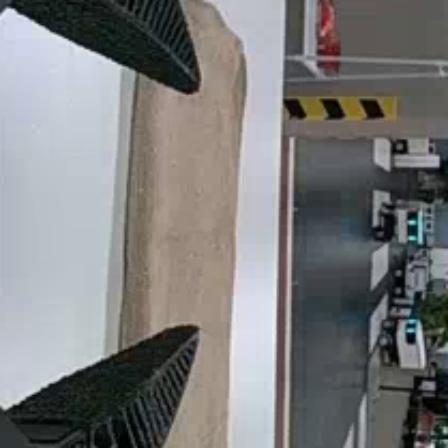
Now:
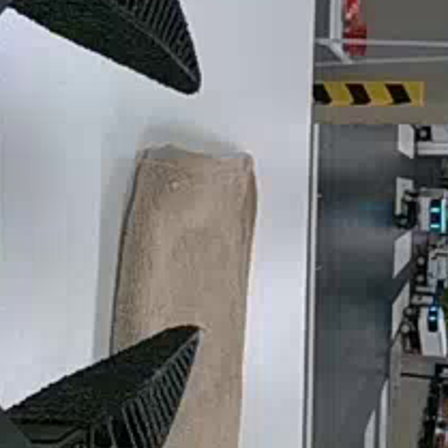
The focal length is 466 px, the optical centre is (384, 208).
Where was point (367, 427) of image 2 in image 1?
[345, 443]
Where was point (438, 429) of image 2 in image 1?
[417, 443]
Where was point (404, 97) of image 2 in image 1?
[377, 112]
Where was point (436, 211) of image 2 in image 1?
[413, 223]
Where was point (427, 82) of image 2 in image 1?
[400, 97]
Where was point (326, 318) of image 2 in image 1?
[303, 332]
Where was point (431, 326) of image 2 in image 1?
[410, 339]
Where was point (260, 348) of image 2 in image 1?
[232, 361]
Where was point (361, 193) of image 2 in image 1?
[337, 207]
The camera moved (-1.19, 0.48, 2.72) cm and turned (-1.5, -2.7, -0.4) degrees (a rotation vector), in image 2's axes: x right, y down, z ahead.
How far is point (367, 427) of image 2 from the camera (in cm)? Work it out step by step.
In image 1: (345, 443)
Lens distortion: small
With the camera's turn undone = (345, 443) rotated by (1.5, 2.7, 0.4) degrees = (366, 427)
Shift in x = 366 − 367 = -1 px, too small to triangulate
Depth by eye ≈ 517.4 cm
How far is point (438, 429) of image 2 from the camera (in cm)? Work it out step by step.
In image 1: (417, 443)
Lens distortion: small
With the camera's turn undone = (417, 443) rotated by (1.5, 2.7, 0.4) degrees = (437, 429)
Shift in x = 437 − 438 = -1 px, too small to triangulate
Depth by eye ≈ 1164.2 cm
